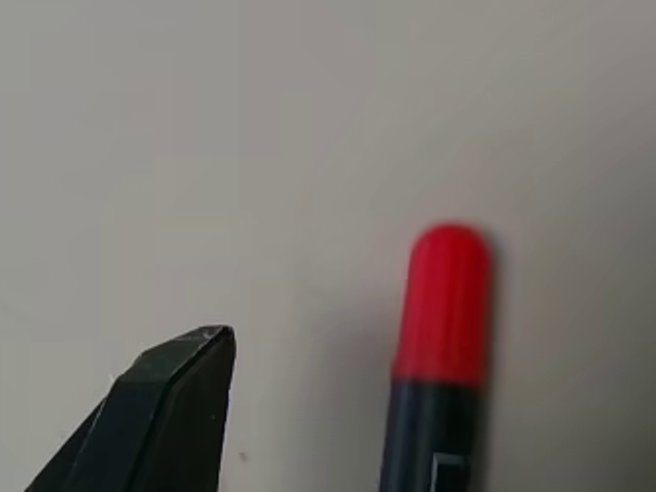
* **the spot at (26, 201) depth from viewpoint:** 7.5 inches
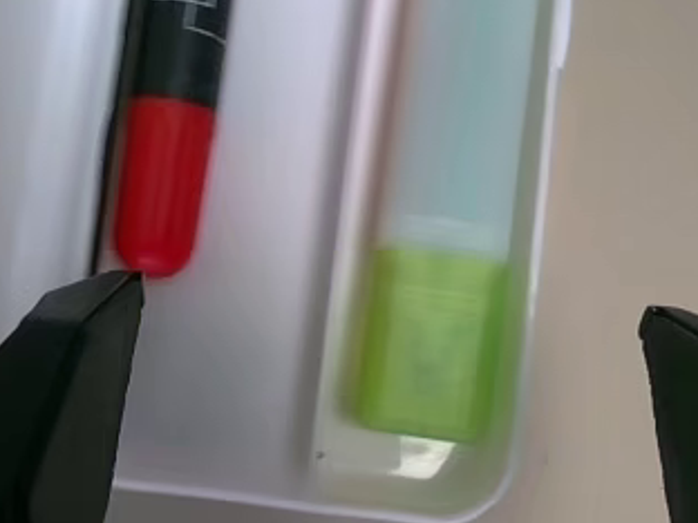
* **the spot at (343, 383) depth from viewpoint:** 6.8 inches
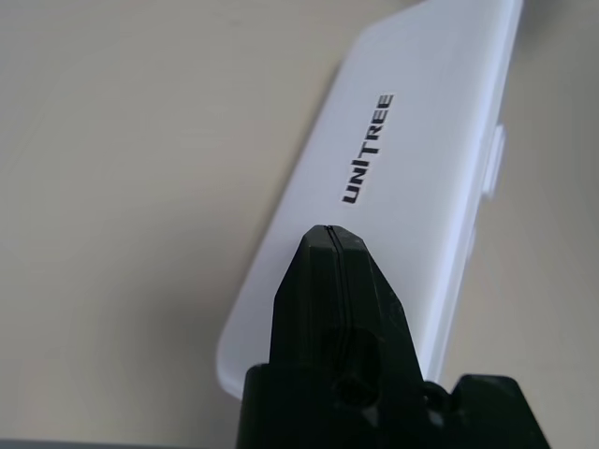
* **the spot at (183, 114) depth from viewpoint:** 8.2 inches
